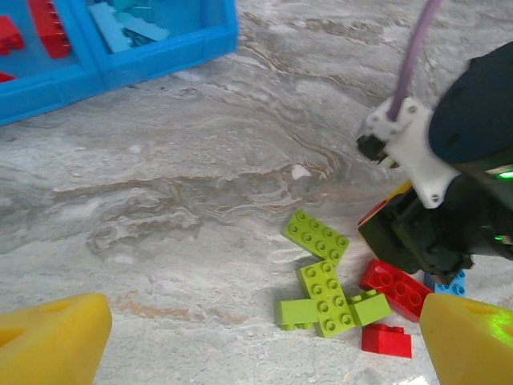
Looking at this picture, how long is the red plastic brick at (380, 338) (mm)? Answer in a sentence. The true length of the red plastic brick at (380, 338), not its pixel size, is 41 millimeters.
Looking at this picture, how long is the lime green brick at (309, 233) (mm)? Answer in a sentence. The true length of the lime green brick at (309, 233), not its pixel size, is 63 millimeters.
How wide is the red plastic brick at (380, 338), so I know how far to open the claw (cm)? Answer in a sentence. A grasp on the red plastic brick at (380, 338) requires a jaw opening of about 2.4 centimeters.
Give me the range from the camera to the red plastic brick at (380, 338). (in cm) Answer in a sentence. The depth of the red plastic brick at (380, 338) is 26.9 centimeters.
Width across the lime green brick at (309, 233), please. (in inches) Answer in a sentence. The lime green brick at (309, 233) has a width of 1.3 inches.
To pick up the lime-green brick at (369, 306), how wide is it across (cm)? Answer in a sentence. From the image, the width of the lime-green brick at (369, 306) is estimated at 3.4 centimeters.
